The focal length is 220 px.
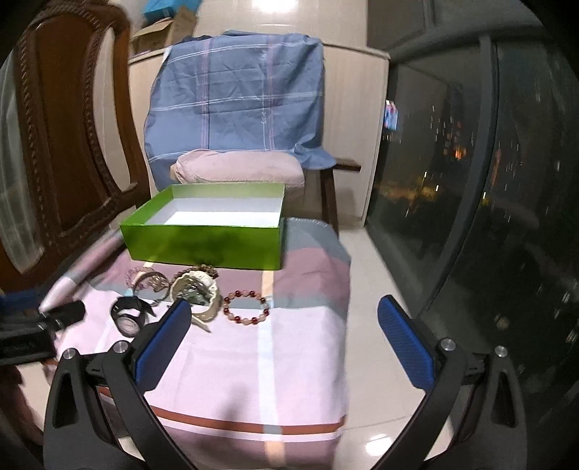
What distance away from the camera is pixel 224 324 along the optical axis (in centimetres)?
24.1

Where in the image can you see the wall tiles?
(274,9)

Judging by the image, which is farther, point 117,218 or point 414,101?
point 414,101

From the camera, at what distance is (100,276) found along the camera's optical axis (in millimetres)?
278

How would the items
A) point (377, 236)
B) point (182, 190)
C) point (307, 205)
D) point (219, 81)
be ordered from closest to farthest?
point (182, 190) → point (219, 81) → point (377, 236) → point (307, 205)

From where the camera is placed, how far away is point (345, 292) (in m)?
0.33

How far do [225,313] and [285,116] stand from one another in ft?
3.43

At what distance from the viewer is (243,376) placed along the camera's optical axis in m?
0.18

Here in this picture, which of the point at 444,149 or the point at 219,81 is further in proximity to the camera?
the point at 219,81

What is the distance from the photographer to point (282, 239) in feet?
1.30

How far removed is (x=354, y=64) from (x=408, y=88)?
0.32 metres

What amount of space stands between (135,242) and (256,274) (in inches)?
8.52

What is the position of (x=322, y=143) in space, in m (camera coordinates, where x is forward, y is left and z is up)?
(1.128, -0.200, 0.501)

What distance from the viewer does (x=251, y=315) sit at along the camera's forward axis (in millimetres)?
255

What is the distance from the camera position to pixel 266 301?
10.85 inches

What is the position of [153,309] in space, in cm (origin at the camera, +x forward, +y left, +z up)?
(24.5, 17.5, -9.8)

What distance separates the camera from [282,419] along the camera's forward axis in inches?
5.83

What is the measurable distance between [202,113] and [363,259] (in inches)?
45.01

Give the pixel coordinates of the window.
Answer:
(470, 152)
